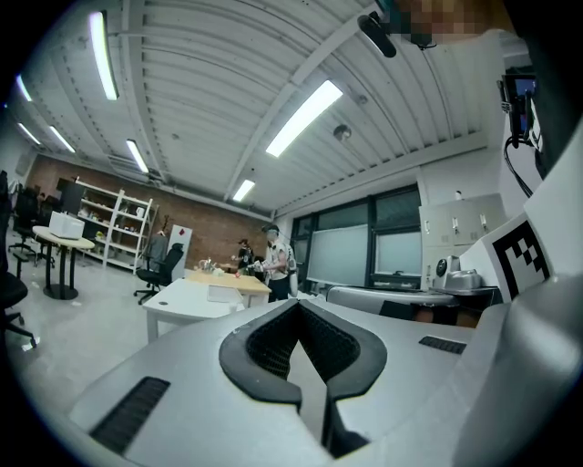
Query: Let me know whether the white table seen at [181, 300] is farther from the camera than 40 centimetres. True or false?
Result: true
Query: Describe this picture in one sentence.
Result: A wide-angle view from a gripper shows a bright workspace with people standing near tables, a white shelving unit, office chairs and a row of windows.
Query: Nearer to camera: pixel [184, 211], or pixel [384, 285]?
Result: Pixel [384, 285] is nearer.
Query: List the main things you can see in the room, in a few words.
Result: Tables, office chairs, shelves, cabinets, windows, ceiling lights, people
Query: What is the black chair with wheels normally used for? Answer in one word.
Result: Sitting
